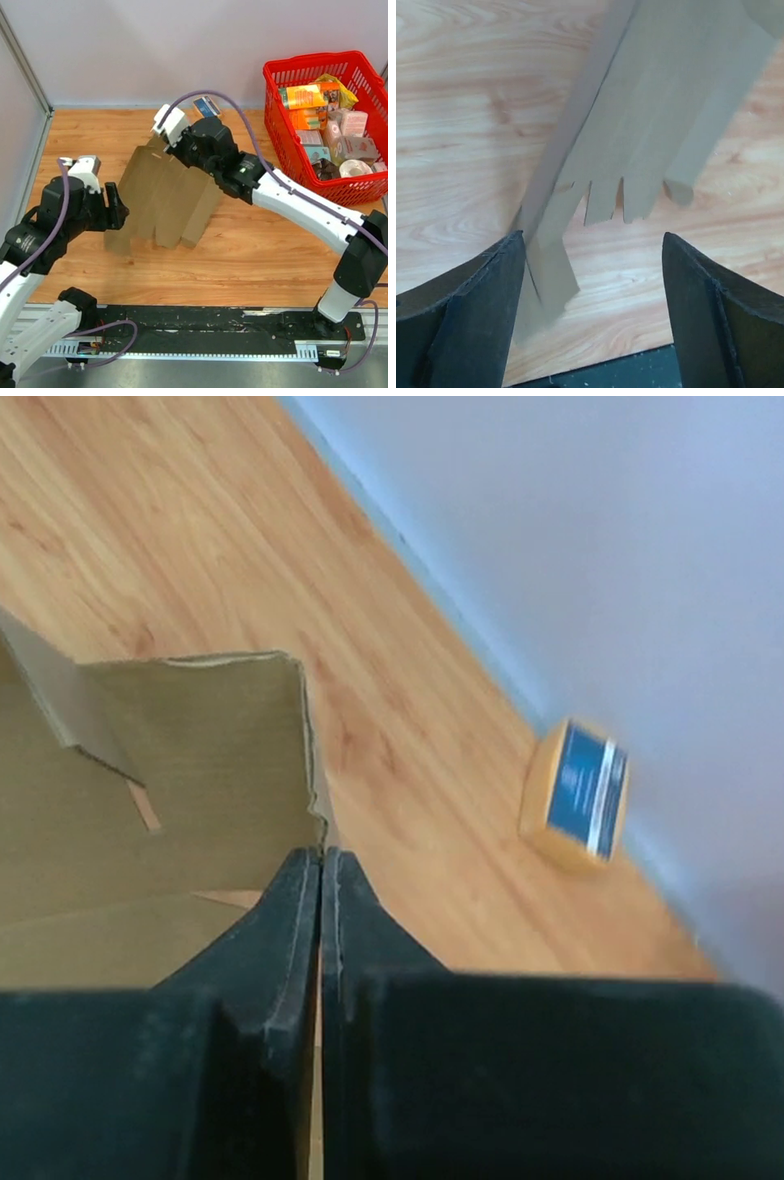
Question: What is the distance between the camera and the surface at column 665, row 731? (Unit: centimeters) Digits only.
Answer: 55.8

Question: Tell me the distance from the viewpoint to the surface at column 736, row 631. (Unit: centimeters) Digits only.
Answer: 48.7

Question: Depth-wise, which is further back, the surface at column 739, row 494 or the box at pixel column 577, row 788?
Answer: box at pixel column 577, row 788

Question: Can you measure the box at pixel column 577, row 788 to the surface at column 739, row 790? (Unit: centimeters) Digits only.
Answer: 11.4

